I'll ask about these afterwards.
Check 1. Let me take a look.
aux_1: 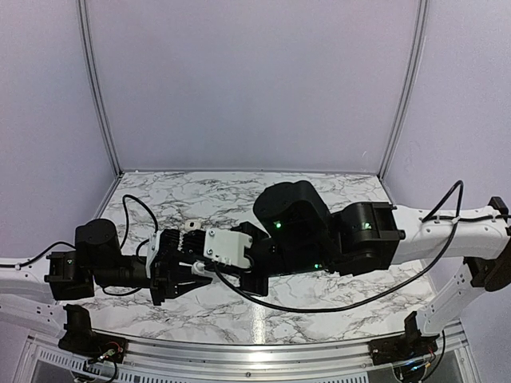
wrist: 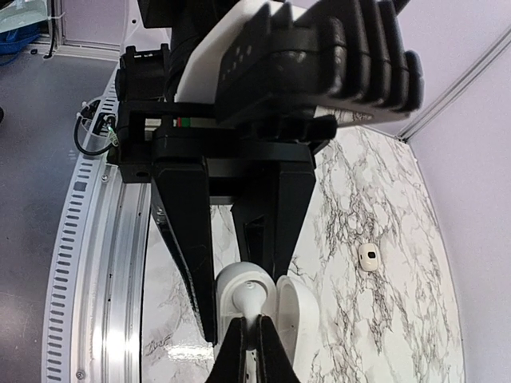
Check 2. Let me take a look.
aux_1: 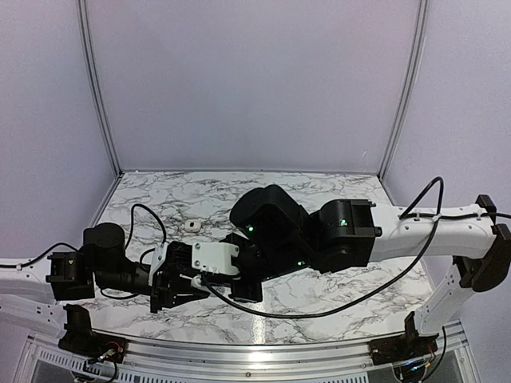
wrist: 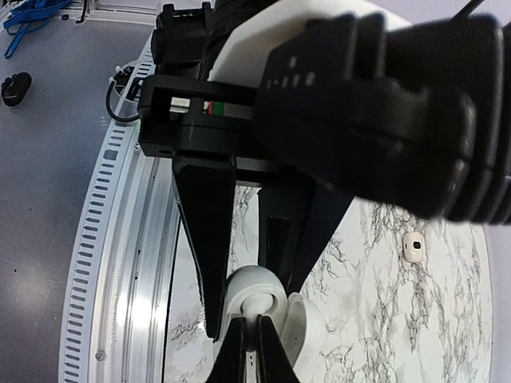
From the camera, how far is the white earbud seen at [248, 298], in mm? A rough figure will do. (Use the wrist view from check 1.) Roughly 98 millimeters.
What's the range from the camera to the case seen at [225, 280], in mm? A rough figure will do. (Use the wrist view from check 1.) Roughly 102 millimeters.
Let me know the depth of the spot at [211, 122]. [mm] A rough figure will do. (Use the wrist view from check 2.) Roughly 89 millimeters.
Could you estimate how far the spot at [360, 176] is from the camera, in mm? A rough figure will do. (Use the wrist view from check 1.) Roughly 581 millimeters.
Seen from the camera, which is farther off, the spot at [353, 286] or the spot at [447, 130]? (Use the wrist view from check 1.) The spot at [447, 130].
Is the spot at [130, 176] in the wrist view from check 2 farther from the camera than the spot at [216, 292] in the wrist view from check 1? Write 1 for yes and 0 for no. 1
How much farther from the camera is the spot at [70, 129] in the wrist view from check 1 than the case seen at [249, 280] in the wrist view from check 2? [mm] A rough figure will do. 284 millimeters.
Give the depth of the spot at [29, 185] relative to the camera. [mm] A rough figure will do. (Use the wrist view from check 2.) Roughly 290 millimeters.
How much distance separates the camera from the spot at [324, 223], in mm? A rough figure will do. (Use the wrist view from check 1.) Roughly 477 millimeters.
